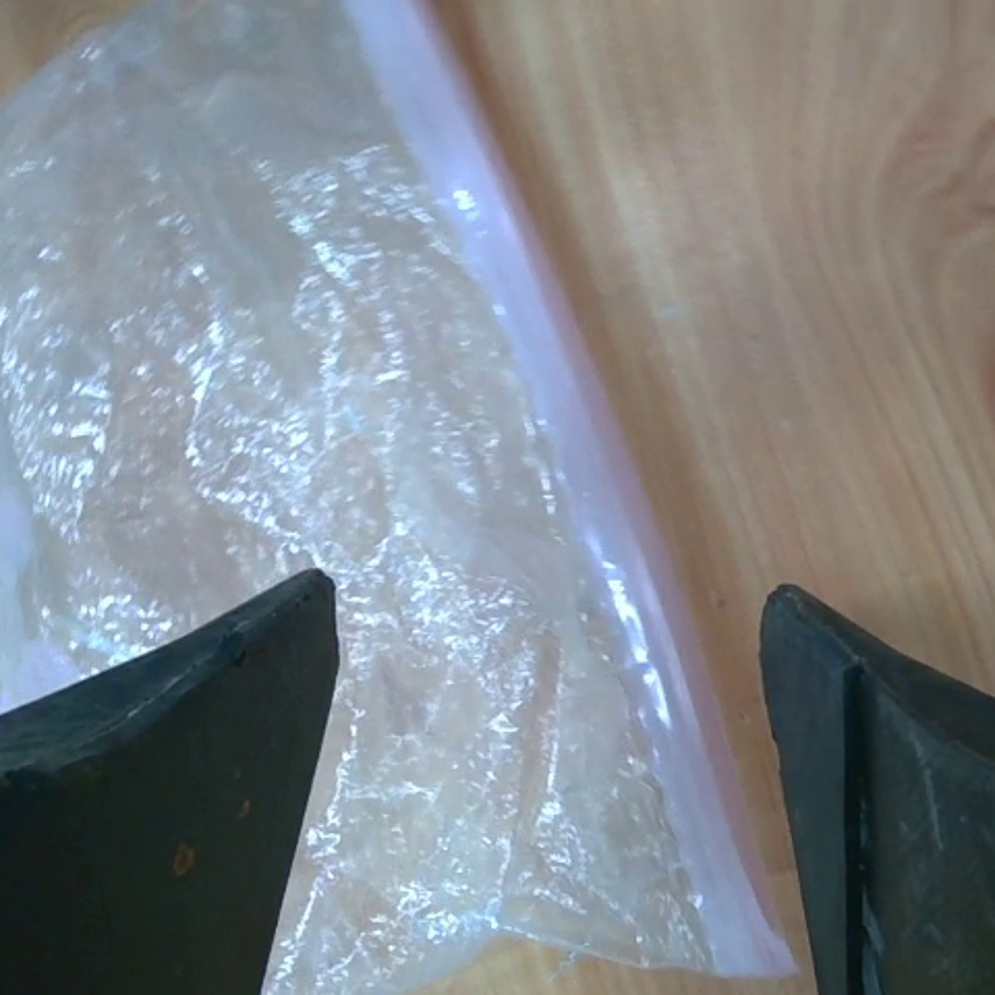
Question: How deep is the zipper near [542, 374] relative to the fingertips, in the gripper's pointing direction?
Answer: 5 cm.

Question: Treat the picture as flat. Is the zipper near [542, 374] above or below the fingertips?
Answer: Above.

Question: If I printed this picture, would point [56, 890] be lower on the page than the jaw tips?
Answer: Yes.

